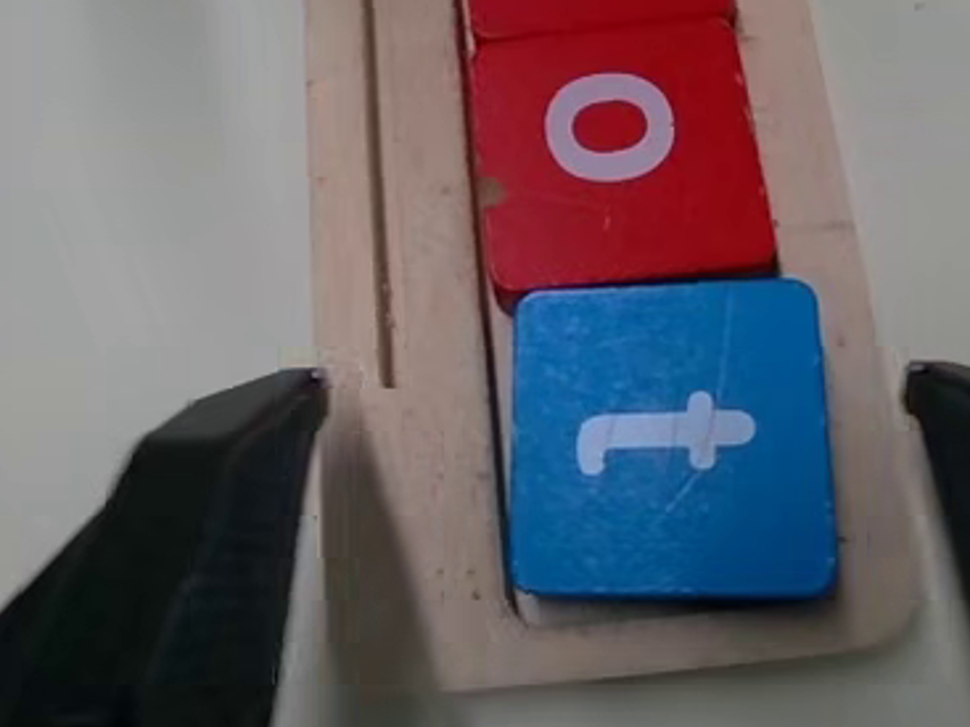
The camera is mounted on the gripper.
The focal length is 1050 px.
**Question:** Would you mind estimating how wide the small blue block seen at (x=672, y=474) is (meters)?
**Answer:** Roughly 0.031 m.

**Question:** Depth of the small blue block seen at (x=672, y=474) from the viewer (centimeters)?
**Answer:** Roughly 10.3 cm.

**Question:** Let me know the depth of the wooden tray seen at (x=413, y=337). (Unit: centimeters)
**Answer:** Roughly 12.0 cm.

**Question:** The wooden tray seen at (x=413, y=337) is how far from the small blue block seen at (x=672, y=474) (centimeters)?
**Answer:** Roughly 3.4 cm.

